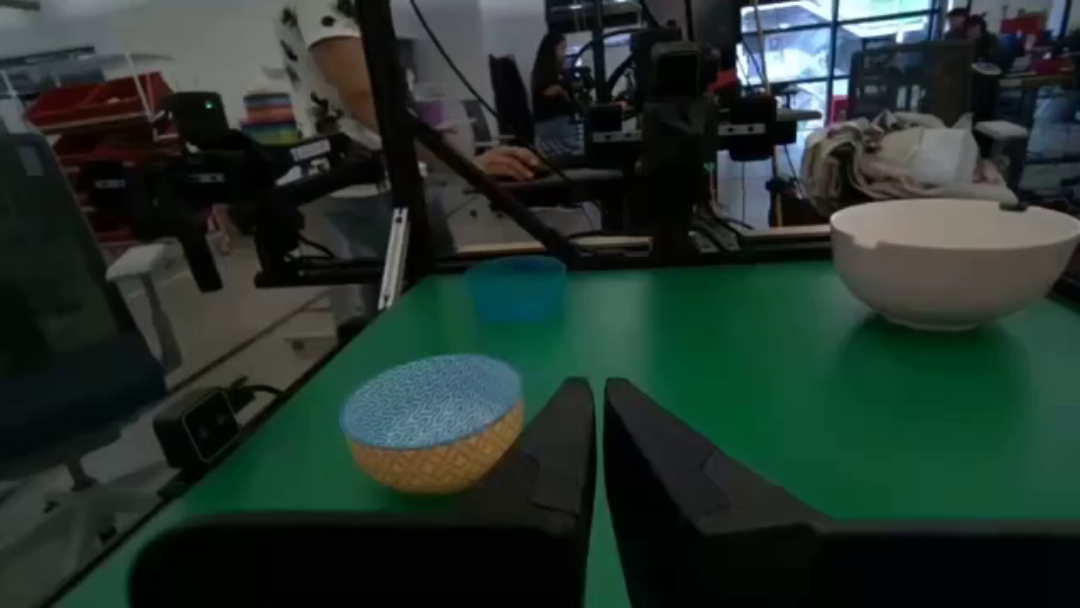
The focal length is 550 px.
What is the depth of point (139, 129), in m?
2.809
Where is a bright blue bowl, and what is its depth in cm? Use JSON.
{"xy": [515, 286], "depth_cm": 61.3}
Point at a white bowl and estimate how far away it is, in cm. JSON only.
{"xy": [947, 260], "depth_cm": 42.3}
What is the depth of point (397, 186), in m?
0.728
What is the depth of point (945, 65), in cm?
217.3
